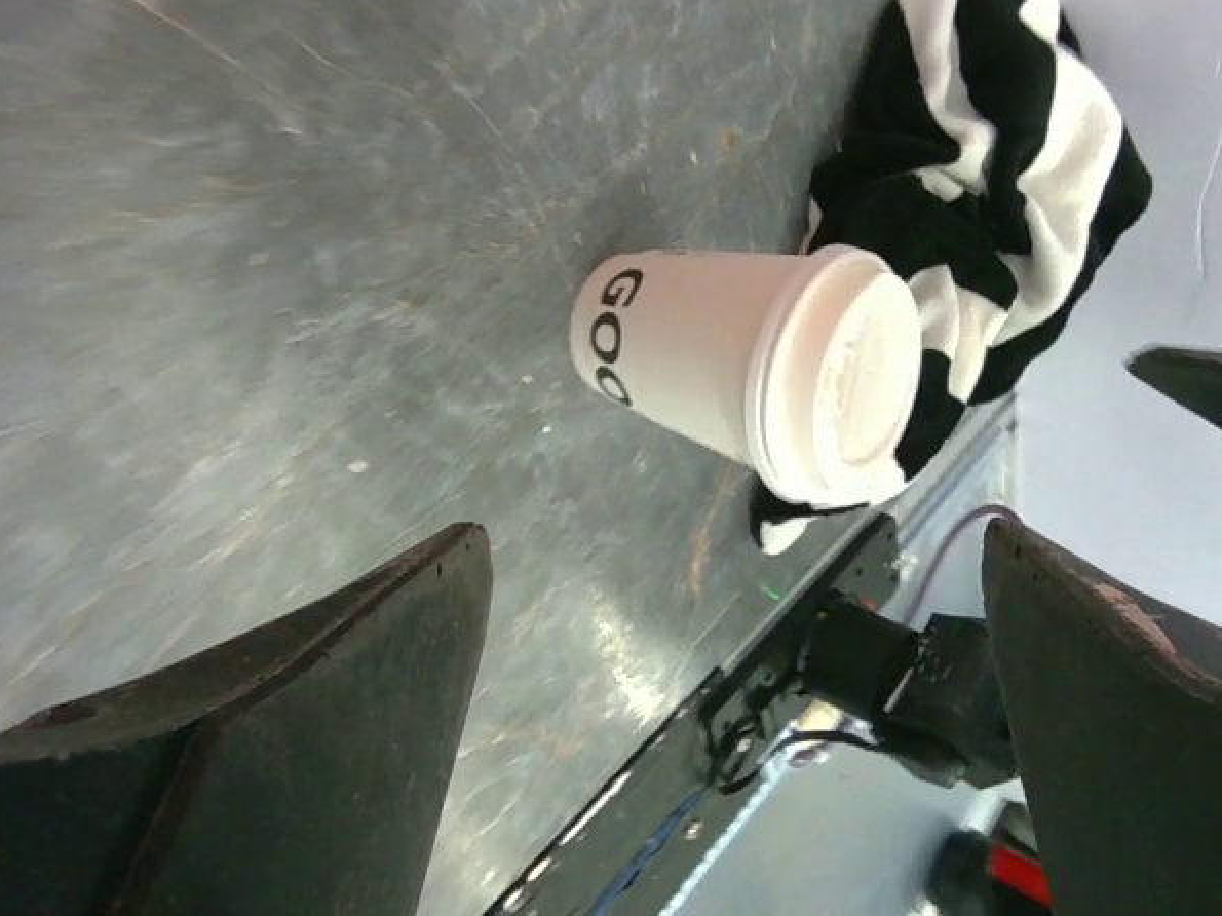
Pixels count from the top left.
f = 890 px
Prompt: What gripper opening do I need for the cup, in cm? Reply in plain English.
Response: For the cup, the width is 7.2 cm.

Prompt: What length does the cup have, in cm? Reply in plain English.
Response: Physically, the cup is about 13.1 cm in length.

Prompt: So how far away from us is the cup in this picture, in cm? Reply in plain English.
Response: The camera's distance to the cup comes out to 27.8 cm.

